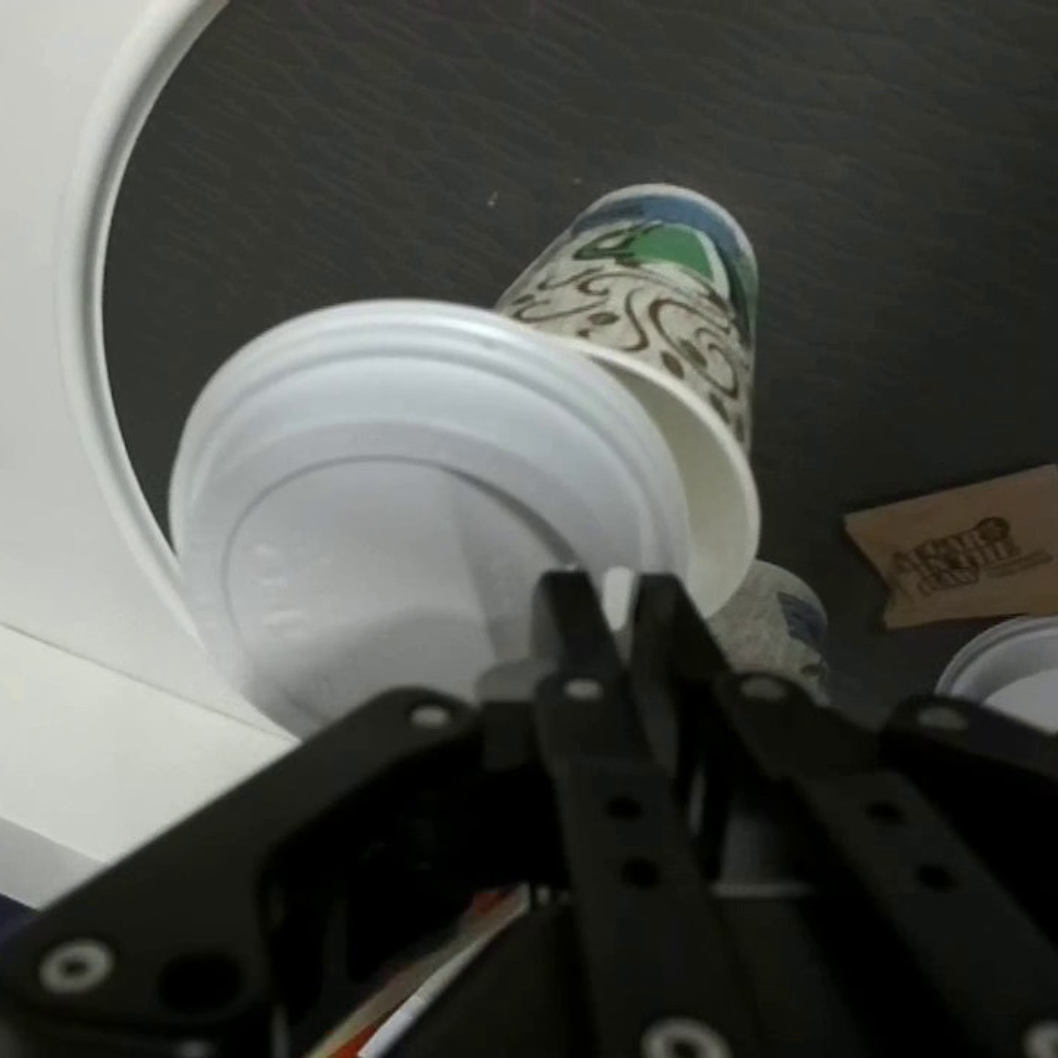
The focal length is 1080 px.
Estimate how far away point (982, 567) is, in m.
0.328
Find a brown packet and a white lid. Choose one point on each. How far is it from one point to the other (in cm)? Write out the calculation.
Brown packet: pixel (974, 553), depth ≈ 32.5 cm
White lid: pixel (420, 460), depth ≈ 16.3 cm
Gap across the image ≈ 17.0 cm
Depth gap = 32.5 - 16.3 = 16.2 cm
Total distance = √(gap across the image² + depth gap²) = √(17.0² + 16.2²) = 23.5 cm
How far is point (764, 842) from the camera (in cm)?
10.9
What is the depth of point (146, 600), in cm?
53.2
